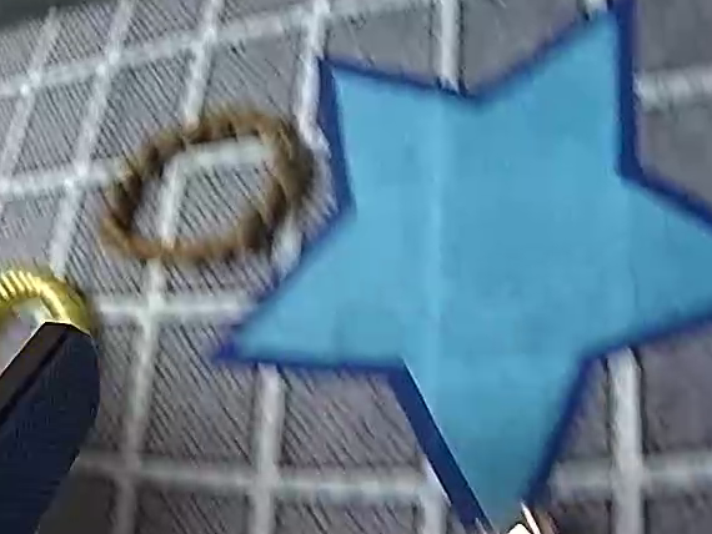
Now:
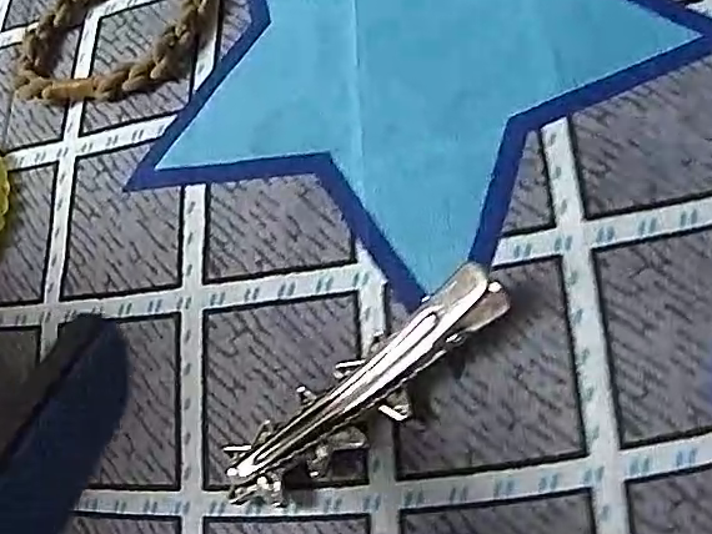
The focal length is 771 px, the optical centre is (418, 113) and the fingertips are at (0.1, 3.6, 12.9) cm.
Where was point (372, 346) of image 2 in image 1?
out of view
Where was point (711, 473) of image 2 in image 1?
out of view
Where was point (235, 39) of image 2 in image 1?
[319, 224]
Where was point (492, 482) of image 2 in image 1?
out of view
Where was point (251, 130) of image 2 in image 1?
[330, 321]
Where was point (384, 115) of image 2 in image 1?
[459, 325]
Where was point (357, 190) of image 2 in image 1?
[427, 400]
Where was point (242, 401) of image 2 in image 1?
out of view
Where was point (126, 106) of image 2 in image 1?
[209, 277]
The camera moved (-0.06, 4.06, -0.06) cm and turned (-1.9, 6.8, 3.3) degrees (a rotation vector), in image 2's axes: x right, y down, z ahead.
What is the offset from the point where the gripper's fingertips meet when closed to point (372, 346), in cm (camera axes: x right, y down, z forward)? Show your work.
Same point in image 1: out of view, so can't triangulate
Depth by eye ≈ 13.5 cm
Right of the camera = (x - centre x) * depth / focal length = (372 - 418) * 13.5 / 771 = -0.8 cm
Down from the camera = (y - centre y) * depth / focal length = (346 - 113) * 13.5 / 771 = 4.1 cm
From the fingertips = (right, down, depth) - fingertips = (-0.8, 4.1, 13.5) - (0.1, 3.6, 12.9) = (-0.9, 0.5, 0.6) cm
If I closed now, would that point be between the fingertips? yes
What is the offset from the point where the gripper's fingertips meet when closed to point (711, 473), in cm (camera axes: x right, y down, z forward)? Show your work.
Same point in image 1: out of view, so can't triangulate
Depth by eye ≈ 11.3 cm
Right of the camera ≈ 4.9 cm
Down from the camera ≈ 6.1 cm
From the fingertips = (right, down, depth) - fingertips = (4.9, 6.1, 11.3) - (0.1, 3.6, 12.9) = (4.8, 2.5, -1.6) cm
If I closed now, would that point be between the fingertips? no
